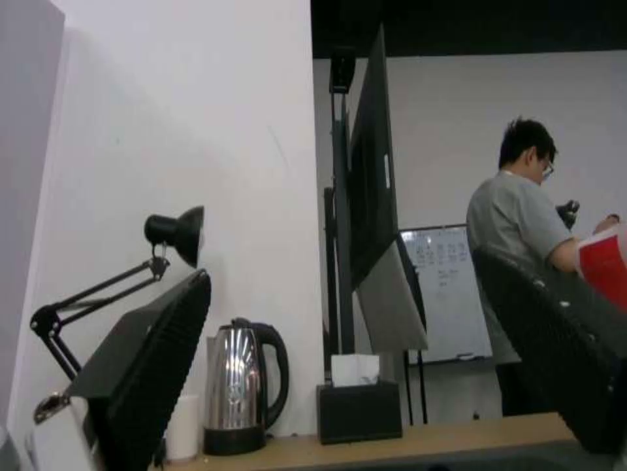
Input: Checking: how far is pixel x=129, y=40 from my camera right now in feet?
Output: 3.5 feet
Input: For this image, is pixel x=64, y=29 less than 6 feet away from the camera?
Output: yes
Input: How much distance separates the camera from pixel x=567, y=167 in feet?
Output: 10.2 feet
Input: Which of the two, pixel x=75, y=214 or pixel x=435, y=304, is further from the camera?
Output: pixel x=435, y=304
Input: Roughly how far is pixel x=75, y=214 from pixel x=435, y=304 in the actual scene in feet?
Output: 8.1 feet
